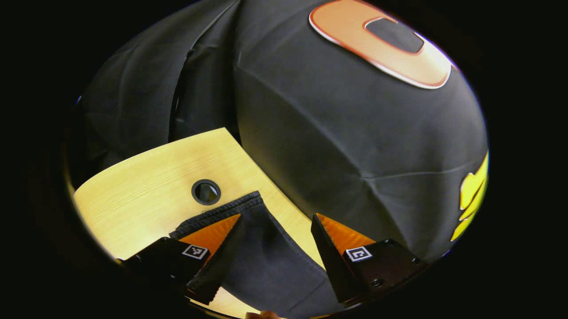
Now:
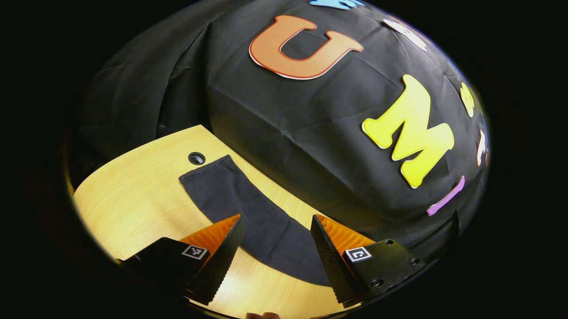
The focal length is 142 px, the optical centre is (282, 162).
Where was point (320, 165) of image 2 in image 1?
[393, 228]
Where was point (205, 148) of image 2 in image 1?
[228, 170]
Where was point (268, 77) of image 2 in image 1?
[352, 63]
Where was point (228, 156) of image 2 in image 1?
[257, 191]
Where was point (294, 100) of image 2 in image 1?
[398, 119]
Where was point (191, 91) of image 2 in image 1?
[217, 78]
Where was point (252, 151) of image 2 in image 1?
[299, 187]
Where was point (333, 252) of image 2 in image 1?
on the gripper
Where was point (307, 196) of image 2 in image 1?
hidden
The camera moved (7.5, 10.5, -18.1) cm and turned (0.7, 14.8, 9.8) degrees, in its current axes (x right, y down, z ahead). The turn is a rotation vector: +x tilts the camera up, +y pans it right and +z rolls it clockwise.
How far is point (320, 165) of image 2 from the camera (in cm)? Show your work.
In image 1: (393, 228)
Lens distortion: too large to triangulate
Depth by eye ≈ 41.8 cm
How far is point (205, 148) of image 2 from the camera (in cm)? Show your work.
In image 1: (228, 170)
Lens distortion: too large to triangulate
Depth by eye ≈ 42.7 cm
